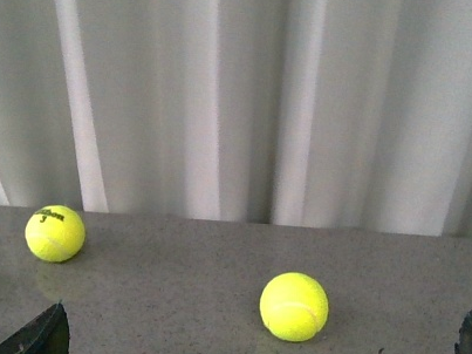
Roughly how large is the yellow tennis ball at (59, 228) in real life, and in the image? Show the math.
Actual size: about 6.8 cm
Opposite edges: (34, 254), (75, 213)
Size in pixels = sqrt((75 - 34)^2 + (254 - 213)^2) = 58 px
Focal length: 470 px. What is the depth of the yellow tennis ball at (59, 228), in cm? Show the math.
Depth = focal length * actual size / size in pixels = 470 * 6.8 / 58 = 55.1 cm
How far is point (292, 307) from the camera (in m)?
0.440
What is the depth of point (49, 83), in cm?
62.3
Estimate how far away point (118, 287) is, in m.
0.542
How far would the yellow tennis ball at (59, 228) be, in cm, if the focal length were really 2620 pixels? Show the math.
Depth = focal length * actual size / size in pixels = 2620 * 6.8 / 58 = 307.2 cm
